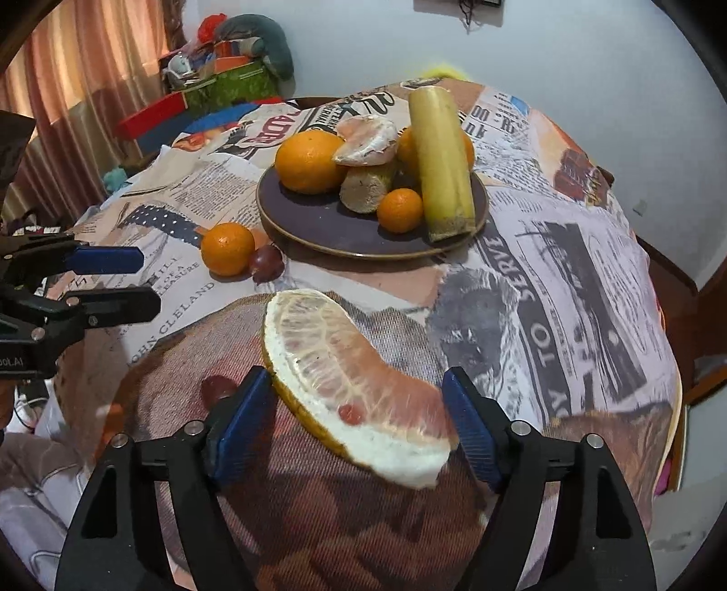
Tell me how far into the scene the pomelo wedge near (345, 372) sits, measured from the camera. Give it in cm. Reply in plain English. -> From where the picture was taken, the pomelo wedge near (345, 372) is about 11.6 cm away.
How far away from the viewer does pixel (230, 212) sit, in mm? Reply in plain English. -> Pixel (230, 212) lies at roughly 217 mm from the camera.
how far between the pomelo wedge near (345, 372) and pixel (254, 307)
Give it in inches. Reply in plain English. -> Straight-line distance, the pomelo wedge near (345, 372) to pixel (254, 307): 2.9 in.
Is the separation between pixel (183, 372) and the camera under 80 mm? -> nope
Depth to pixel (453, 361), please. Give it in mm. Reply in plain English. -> From the viewpoint of this photo, pixel (453, 361) is 138 mm away.
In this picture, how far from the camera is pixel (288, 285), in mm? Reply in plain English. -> Measured from the camera, pixel (288, 285) is 170 mm away.
